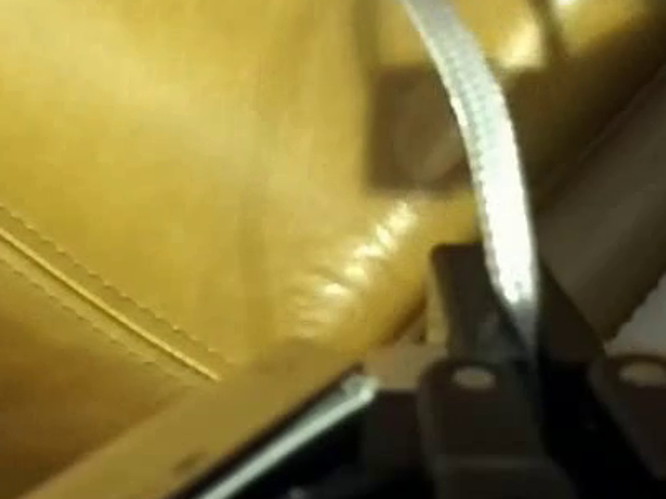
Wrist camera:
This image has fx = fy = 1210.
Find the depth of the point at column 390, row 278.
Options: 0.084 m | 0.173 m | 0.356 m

0.356 m

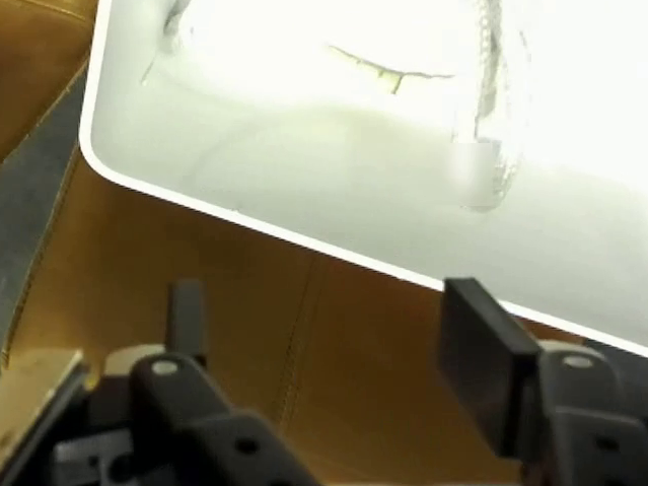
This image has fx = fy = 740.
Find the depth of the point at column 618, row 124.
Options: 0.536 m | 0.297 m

0.536 m

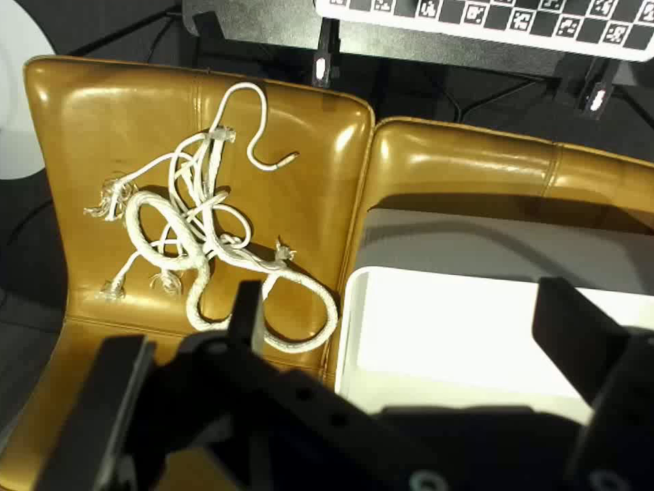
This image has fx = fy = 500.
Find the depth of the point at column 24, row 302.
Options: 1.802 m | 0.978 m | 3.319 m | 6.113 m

1.802 m

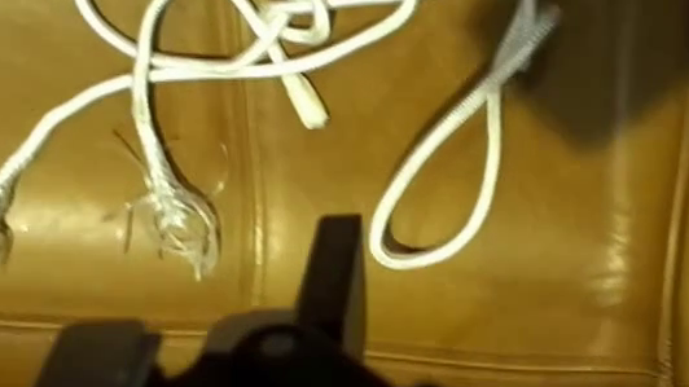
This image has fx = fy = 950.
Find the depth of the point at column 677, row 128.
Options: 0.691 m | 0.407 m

0.407 m

